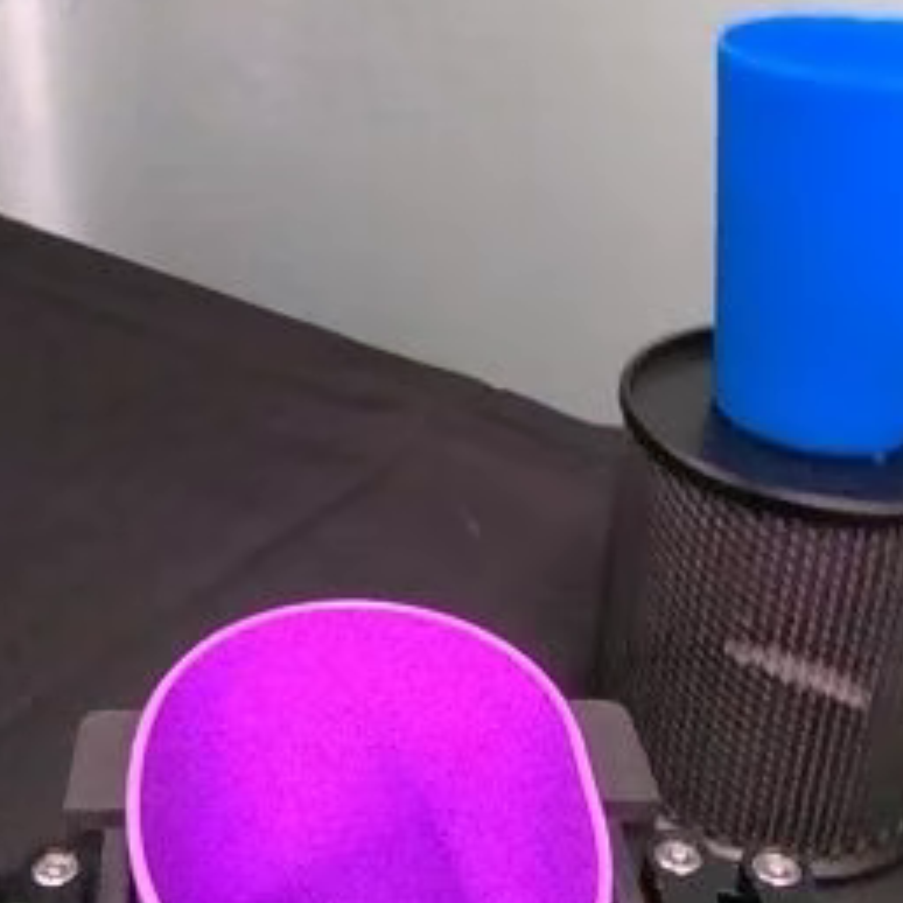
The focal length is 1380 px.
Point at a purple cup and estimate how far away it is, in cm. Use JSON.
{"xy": [369, 813], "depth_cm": 16.9}
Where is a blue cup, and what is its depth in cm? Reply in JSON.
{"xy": [873, 131], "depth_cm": 25.1}
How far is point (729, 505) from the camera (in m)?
0.277
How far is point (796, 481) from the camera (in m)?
0.274
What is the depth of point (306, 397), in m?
0.512
